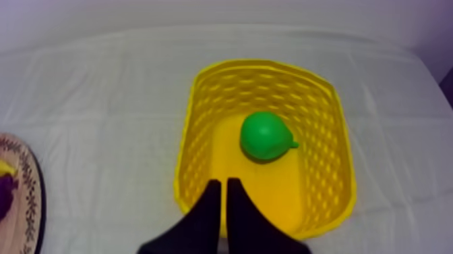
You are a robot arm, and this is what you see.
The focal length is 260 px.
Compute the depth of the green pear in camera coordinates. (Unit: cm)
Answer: 32.9 centimeters.
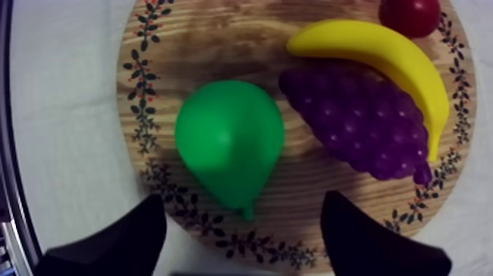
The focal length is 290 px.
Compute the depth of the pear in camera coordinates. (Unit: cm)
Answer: 14.4 centimeters.
